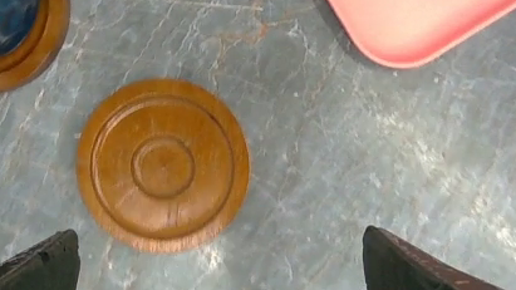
Question: Before grasping, the arm should get the brown coaster @ (x=163, y=155) into the image centre. Should the camera yaw left or right?
Answer: left

Question: If the brown coaster @ (x=163, y=155) were knocked straight sideways toward the closer of the photo's left and right edges, which edge would it head for, right or left?
Answer: left

